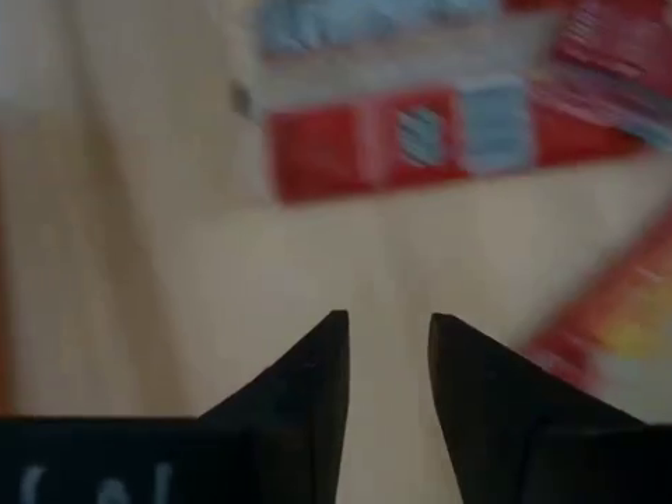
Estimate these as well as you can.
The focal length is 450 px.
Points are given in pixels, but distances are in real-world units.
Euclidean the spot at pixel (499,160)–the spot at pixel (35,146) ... 24.8cm
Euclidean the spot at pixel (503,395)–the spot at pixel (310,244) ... 16.2cm
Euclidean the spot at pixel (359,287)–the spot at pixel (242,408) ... 15.4cm
